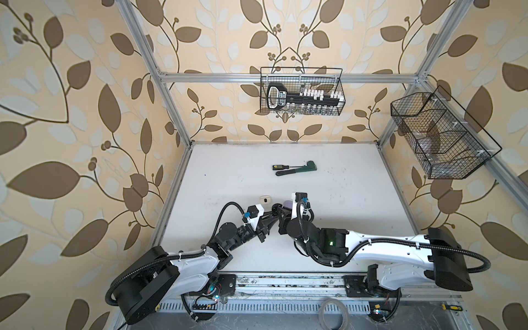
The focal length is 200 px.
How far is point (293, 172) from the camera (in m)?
1.088
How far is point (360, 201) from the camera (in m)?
0.973
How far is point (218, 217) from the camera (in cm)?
73.1
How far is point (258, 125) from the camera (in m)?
1.173
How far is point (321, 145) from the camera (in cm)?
122.2
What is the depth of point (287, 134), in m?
1.225
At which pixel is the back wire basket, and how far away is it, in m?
(315, 96), 0.826 m
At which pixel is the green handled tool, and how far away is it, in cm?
(310, 166), 110.4 cm
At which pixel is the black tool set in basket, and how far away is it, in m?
(310, 99), 0.838 m
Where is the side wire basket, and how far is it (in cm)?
(425, 119), 86.7 cm
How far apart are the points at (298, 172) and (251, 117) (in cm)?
40.2
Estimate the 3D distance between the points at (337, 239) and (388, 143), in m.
0.905
